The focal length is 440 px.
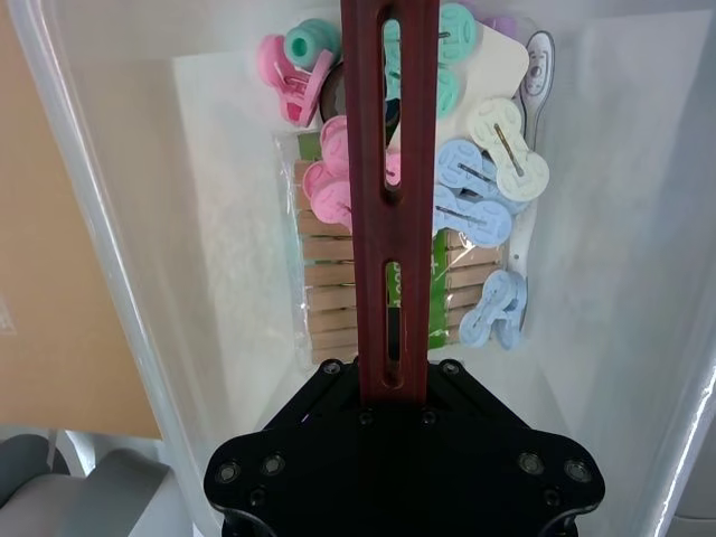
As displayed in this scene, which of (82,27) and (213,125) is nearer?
(82,27)

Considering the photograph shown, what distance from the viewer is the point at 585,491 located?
102mm

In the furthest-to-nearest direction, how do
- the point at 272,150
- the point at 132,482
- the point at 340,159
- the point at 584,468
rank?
1. the point at 132,482
2. the point at 272,150
3. the point at 340,159
4. the point at 584,468

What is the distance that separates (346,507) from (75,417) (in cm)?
49.4

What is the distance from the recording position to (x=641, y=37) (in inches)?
7.80

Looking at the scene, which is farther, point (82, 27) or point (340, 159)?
point (340, 159)

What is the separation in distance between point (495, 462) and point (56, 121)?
0.479ft

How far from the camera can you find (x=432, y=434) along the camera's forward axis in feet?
0.385

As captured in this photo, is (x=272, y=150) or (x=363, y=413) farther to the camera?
(x=272, y=150)

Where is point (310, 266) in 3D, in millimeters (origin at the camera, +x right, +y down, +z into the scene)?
(-27, -2, 258)

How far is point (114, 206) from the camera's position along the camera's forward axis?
129mm

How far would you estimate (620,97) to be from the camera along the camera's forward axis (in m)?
0.214

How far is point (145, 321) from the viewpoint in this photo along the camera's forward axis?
146mm

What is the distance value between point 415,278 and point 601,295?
19.6 centimetres

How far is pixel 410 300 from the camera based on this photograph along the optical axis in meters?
0.115

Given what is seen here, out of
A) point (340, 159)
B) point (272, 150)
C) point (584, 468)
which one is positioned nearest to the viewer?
point (584, 468)

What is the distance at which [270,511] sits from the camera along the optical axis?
0.100m

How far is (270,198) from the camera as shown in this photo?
0.263 metres

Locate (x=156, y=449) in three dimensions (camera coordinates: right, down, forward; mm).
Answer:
(-261, 234, 568)

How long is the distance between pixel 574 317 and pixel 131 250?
0.254 metres

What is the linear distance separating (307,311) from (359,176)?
0.172 m

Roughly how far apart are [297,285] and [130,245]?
0.141 m

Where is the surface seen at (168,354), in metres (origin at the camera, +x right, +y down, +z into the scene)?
(-0.067, 0.030, 0.156)
